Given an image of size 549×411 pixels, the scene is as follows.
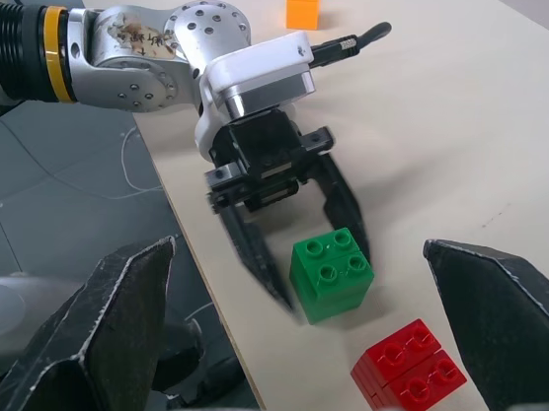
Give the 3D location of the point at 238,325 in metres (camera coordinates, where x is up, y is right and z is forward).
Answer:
(-0.066, -0.020, 0.215)

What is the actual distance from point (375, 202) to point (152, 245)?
0.197 meters

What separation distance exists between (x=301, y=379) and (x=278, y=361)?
15 mm

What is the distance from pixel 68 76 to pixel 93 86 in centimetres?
1.5

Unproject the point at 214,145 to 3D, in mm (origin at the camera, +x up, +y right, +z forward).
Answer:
(34, -34, 223)

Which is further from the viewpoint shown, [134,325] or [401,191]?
[401,191]

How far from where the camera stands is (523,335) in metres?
0.068

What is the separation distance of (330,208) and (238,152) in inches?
2.60

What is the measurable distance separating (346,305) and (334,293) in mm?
28

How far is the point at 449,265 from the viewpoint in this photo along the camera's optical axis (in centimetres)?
9.3

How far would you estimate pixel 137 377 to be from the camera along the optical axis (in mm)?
73

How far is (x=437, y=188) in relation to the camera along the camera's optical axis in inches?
10.57

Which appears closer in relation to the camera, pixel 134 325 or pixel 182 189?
pixel 134 325

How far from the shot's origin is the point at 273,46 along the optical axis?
0.184 m

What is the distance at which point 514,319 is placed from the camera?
7.0cm

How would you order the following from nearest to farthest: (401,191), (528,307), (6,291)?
1. (528,307)
2. (401,191)
3. (6,291)

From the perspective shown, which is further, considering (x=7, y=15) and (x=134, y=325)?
(x=7, y=15)

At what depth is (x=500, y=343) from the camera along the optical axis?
7.3 cm

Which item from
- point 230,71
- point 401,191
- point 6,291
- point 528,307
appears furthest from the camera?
point 6,291

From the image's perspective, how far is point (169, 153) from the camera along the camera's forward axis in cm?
29.7

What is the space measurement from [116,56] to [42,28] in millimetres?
49

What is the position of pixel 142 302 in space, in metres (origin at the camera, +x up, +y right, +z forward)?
(-0.019, -0.026, 0.078)

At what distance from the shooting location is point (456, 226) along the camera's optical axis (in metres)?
0.251
